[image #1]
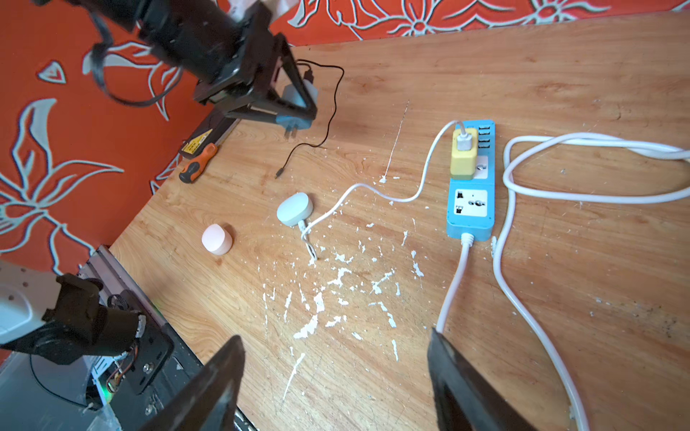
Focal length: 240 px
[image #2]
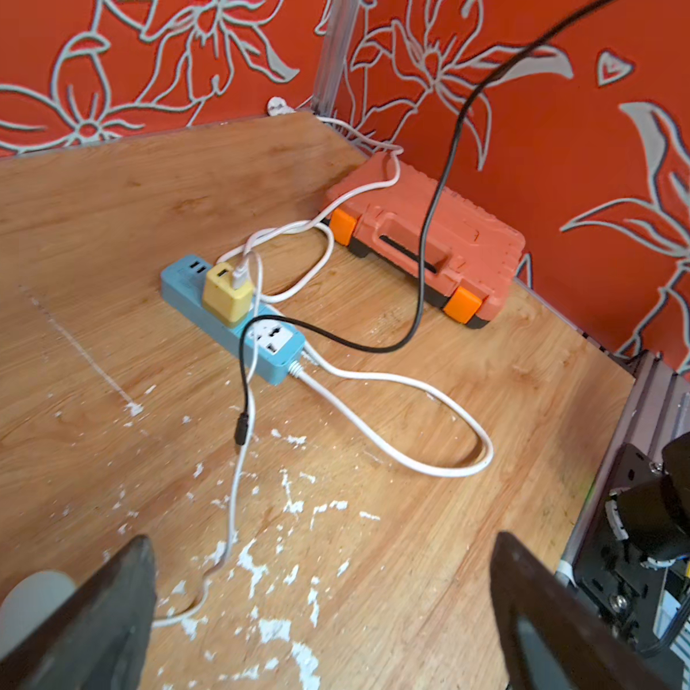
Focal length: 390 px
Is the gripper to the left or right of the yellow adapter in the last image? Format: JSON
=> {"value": "right"}
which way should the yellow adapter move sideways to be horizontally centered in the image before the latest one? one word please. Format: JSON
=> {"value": "left"}
